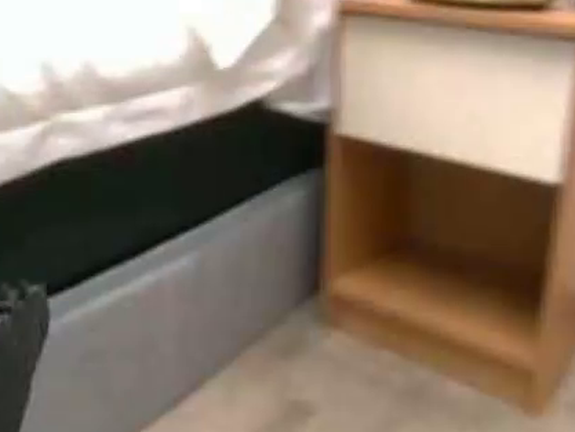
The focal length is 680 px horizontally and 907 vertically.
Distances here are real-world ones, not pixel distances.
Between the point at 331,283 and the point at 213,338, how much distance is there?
0.258 metres

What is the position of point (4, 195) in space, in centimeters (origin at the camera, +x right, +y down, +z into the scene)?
(-32.1, -1.6, 76.3)

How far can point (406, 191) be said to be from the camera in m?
1.392

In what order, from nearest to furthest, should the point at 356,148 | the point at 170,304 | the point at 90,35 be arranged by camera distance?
the point at 90,35
the point at 170,304
the point at 356,148

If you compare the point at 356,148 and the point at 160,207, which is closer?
the point at 160,207

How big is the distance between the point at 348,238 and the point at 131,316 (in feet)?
1.541

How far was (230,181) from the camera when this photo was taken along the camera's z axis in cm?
109.6

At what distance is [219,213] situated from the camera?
3.573ft

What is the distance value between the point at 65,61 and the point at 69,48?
0.46 inches

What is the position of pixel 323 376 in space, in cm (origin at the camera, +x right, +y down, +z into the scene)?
(6.0, 20.0, 109.6)

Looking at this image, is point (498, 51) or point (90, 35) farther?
point (498, 51)

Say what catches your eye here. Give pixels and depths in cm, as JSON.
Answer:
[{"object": "wooden nightstand", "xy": [475, 188], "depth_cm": 132.5}]

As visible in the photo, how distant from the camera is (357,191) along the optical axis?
1241mm

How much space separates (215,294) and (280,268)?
18.0 centimetres

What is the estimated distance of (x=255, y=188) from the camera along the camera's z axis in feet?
3.795

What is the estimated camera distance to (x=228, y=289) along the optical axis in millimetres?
1077

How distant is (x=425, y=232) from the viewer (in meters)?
1.402

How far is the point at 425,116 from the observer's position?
1.055m
